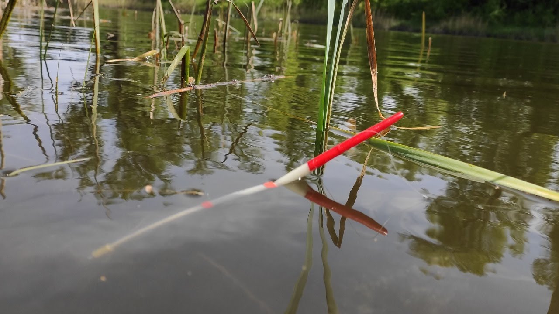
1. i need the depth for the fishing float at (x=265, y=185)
31cm
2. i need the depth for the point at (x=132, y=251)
25cm
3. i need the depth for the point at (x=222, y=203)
29cm
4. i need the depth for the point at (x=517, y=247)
27cm
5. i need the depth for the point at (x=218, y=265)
24cm
